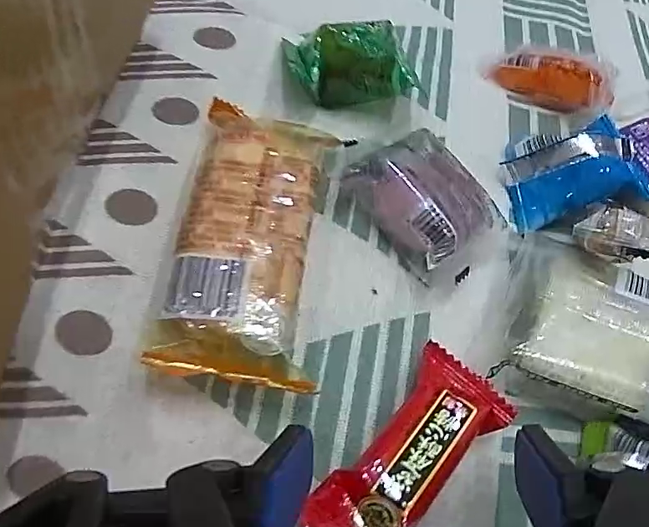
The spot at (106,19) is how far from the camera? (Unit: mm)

Roughly 181 millimeters

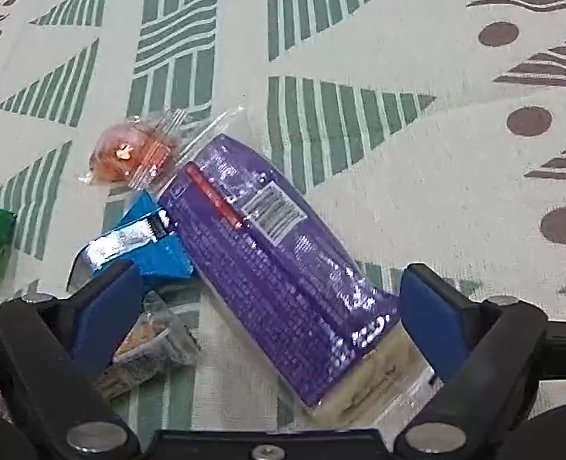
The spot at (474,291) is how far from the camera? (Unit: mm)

Roughly 182 millimeters

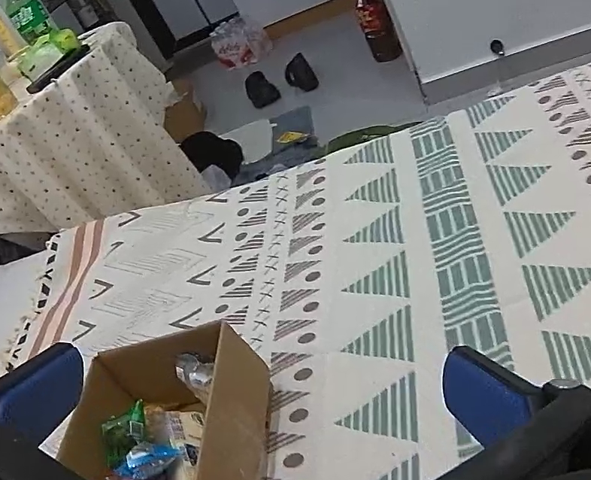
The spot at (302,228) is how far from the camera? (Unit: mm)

Roughly 703 millimeters

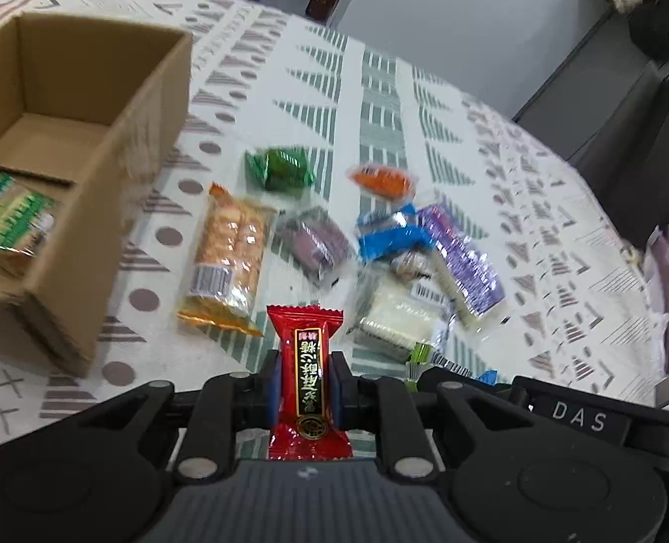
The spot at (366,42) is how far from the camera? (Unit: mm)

Roughly 1318 millimeters

